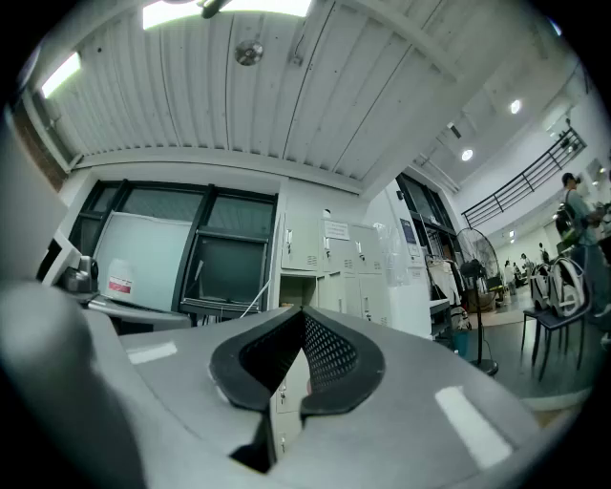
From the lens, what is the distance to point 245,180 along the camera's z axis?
5.701 feet

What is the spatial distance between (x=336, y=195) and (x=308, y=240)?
1232 mm

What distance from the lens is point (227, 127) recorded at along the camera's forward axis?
52.18 inches

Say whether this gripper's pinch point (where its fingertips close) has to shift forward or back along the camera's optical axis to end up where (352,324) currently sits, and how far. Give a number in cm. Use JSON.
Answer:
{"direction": "back", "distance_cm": 2.9}

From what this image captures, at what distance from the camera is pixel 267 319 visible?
8.7 cm

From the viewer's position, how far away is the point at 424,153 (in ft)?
11.03

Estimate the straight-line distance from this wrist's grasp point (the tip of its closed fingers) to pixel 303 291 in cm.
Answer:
122.2

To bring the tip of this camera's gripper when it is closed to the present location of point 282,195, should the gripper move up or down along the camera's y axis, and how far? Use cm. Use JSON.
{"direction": "up", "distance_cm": 60.4}

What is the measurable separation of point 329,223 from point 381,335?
111.9 cm

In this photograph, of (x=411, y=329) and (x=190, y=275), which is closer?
(x=411, y=329)

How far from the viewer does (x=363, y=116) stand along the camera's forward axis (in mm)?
1226

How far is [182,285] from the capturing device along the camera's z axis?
119.5 cm

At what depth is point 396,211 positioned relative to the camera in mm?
2335

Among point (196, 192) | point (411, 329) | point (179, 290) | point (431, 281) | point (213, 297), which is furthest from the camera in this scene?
point (431, 281)

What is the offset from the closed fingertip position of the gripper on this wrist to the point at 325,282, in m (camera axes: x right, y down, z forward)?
(0.132, 0.205, 0.768)

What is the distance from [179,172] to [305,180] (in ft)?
5.76

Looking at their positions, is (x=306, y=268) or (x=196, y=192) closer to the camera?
(x=306, y=268)

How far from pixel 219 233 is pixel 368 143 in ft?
6.94

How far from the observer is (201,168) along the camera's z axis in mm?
1499

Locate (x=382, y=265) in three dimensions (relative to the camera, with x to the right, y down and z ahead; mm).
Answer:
(671, 211, 1157)

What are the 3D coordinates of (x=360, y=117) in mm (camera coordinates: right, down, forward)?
(608, -1348, 1243)

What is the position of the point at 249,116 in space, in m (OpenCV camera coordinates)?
(-0.611, -1.371, 1.250)

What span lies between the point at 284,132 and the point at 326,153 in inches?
23.77

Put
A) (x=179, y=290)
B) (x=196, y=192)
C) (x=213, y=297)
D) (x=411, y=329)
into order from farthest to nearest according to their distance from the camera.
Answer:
(x=196, y=192), (x=213, y=297), (x=179, y=290), (x=411, y=329)

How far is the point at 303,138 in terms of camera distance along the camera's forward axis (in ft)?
5.02

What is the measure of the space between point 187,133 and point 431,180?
262.15 inches

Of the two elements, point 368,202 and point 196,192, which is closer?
point 196,192
